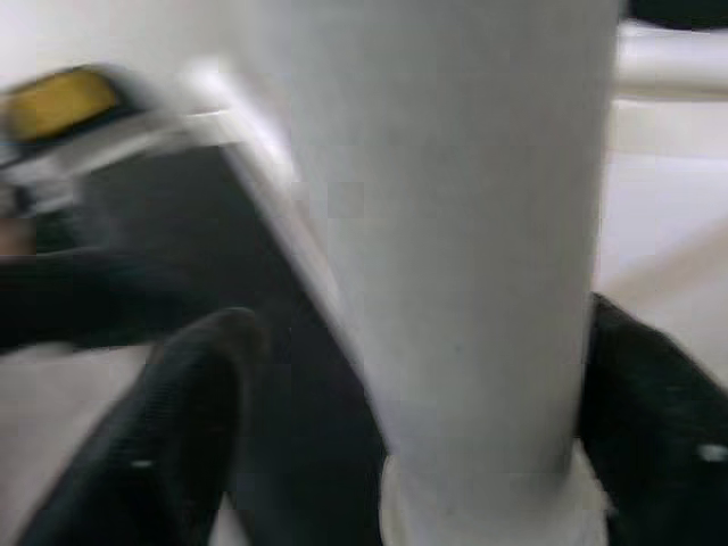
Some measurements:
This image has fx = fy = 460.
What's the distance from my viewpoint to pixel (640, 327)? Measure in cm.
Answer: 7.6 cm
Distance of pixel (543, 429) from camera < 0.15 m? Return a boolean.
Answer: true
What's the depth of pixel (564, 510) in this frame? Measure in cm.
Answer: 7.9 cm
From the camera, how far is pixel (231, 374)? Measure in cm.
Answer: 7.5 cm
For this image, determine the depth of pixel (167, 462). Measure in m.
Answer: 0.061 m
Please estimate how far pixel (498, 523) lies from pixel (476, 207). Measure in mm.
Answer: 57 mm
